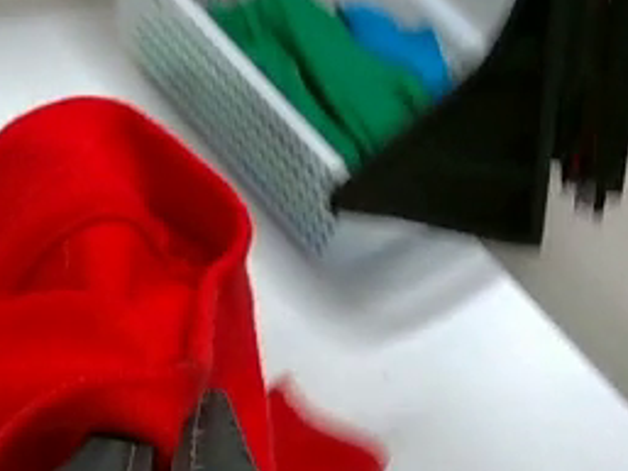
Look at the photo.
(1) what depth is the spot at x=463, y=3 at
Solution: 86.2 cm.
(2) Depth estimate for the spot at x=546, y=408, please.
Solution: 72.3 cm.
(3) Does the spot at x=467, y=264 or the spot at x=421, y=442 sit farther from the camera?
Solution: The spot at x=467, y=264.
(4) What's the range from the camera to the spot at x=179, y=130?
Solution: 72.7 cm.
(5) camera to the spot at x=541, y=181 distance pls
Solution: 33.5 cm.
